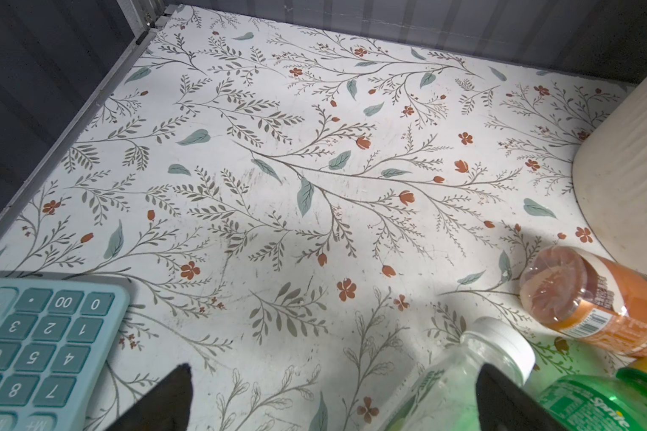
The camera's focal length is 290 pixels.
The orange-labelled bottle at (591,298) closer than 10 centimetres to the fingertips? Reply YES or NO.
NO
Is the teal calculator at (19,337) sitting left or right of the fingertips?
left
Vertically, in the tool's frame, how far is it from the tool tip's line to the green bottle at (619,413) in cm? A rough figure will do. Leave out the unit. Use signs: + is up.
-7
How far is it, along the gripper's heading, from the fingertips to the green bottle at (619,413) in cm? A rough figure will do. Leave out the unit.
3
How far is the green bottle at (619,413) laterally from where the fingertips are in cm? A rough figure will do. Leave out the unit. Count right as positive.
16
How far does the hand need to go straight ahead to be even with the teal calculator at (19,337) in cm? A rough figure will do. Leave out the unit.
7
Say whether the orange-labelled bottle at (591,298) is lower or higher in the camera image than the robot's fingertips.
higher
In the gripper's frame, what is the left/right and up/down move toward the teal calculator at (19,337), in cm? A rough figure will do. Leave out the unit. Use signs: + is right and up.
(-20, -6)
